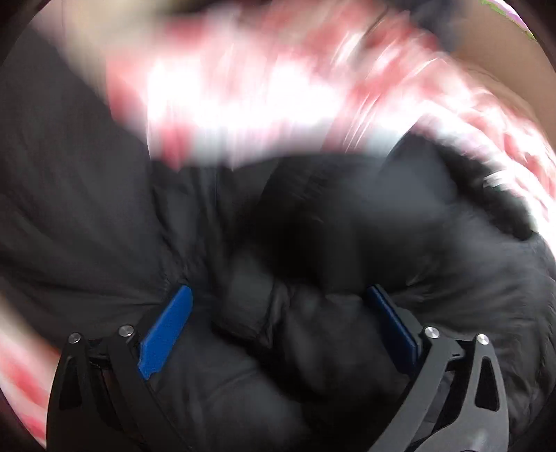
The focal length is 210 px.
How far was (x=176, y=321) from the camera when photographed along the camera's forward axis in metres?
0.094

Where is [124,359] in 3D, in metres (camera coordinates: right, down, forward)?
(-0.051, 0.044, 0.048)

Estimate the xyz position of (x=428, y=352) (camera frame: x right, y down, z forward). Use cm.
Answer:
(5.5, 4.5, 5.4)

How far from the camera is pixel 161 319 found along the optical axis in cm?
7.8

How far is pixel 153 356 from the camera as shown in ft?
0.205

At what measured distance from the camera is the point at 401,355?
66mm

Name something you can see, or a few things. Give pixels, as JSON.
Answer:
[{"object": "black jacket", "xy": [295, 243]}]

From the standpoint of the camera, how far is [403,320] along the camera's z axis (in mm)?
78

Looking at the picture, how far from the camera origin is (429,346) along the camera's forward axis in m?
0.057

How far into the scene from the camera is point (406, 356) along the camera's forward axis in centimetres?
6.2

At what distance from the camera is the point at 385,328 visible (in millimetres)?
90
